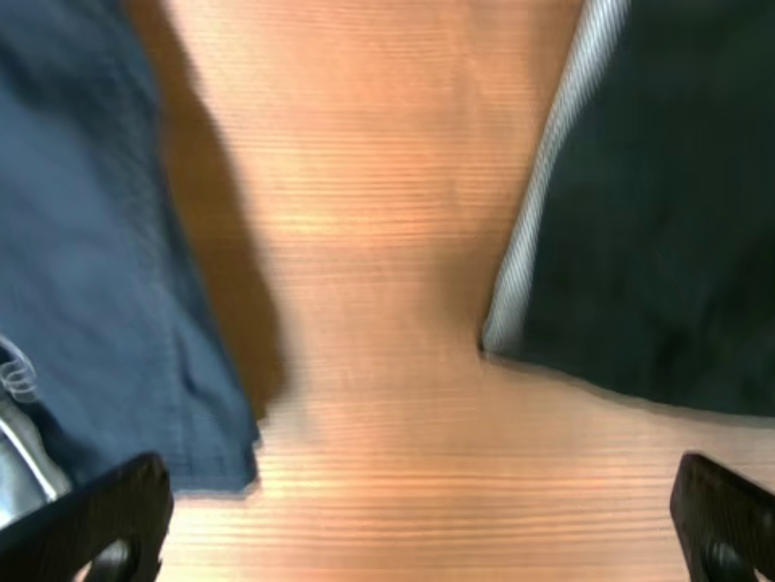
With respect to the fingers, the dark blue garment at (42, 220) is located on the left.
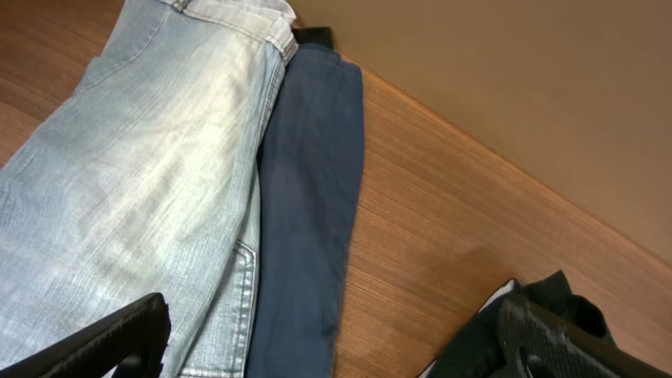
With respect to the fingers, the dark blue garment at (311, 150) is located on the left.
